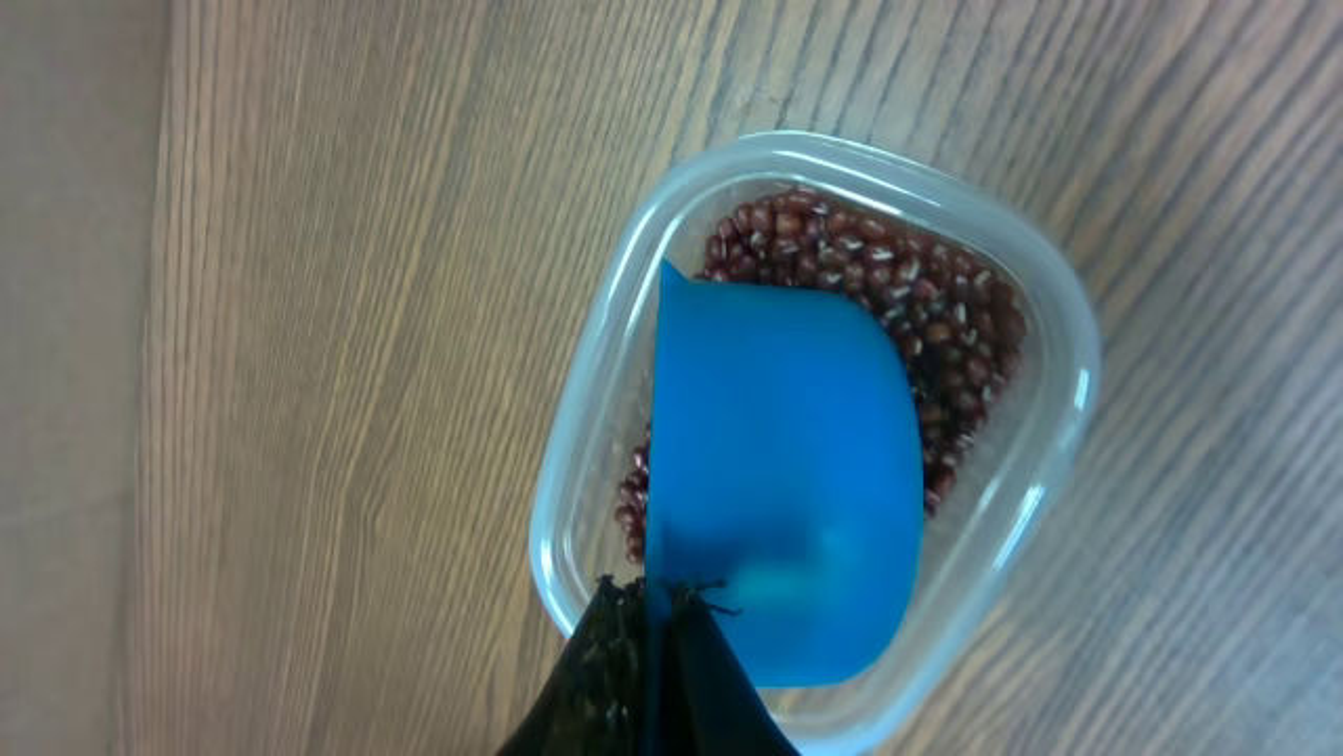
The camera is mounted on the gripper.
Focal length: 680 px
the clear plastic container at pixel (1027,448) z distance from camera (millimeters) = 155
